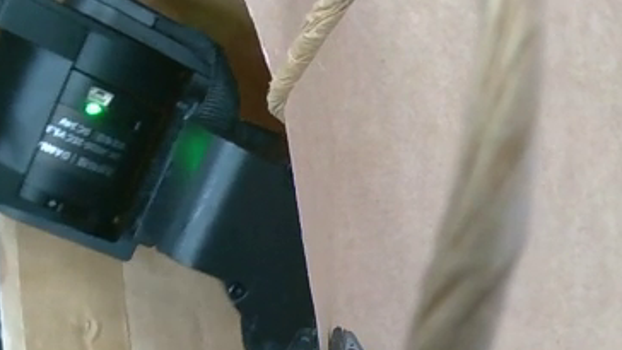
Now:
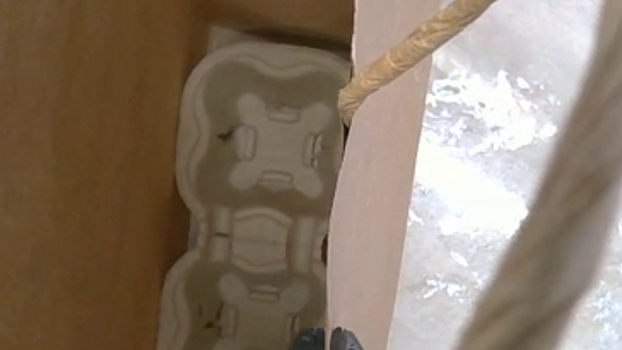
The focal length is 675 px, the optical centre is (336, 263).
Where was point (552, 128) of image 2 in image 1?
out of view
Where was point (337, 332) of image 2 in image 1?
on the gripper
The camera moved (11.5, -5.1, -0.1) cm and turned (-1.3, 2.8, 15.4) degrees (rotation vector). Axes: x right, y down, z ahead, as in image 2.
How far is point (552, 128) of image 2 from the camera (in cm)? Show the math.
Match in image 1: out of view, so can't triangulate
Depth ≈ 40.1 cm
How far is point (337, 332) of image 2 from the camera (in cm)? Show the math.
Match in image 1: it moves with the camera, so can't triangulate
Depth ≈ 14.0 cm
